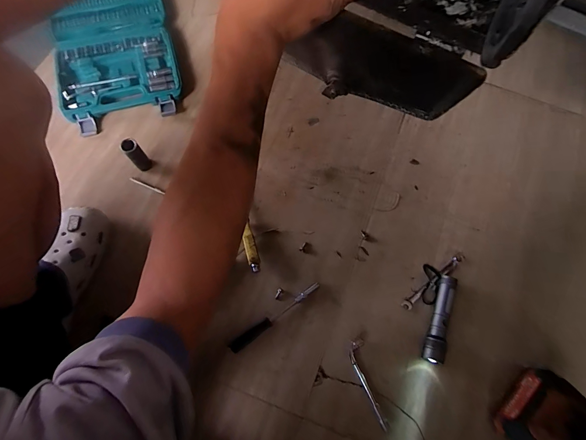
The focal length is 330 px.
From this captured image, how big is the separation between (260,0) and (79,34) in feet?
2.145

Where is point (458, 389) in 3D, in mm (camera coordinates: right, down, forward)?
(260, 267, 516)

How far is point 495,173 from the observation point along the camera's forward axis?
0.667 meters

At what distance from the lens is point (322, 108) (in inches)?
26.84

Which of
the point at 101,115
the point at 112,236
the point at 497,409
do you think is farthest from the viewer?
the point at 101,115

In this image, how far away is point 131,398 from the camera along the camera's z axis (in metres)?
0.197

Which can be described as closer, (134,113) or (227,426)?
(227,426)

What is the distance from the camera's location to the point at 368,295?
573mm

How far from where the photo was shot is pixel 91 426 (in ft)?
0.594

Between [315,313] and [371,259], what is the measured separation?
0.465ft

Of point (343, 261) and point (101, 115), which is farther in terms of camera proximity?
point (101, 115)

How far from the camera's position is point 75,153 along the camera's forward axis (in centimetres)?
63.7

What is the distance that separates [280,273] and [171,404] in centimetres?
36.9

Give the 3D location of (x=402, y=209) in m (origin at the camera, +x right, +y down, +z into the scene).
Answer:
(0.209, -0.021, 0.626)

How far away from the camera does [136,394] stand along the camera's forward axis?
0.202m

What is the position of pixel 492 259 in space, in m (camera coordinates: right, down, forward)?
(0.359, 0.071, 0.592)

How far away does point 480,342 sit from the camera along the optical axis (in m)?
0.578

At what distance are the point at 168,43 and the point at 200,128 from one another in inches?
21.56

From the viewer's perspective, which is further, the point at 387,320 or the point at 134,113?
the point at 134,113

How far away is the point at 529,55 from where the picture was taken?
715mm

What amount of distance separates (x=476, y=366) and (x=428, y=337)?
99mm

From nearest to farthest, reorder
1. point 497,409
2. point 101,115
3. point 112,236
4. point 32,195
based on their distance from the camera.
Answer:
1. point 32,195
2. point 497,409
3. point 112,236
4. point 101,115

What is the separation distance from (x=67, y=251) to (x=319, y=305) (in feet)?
1.388
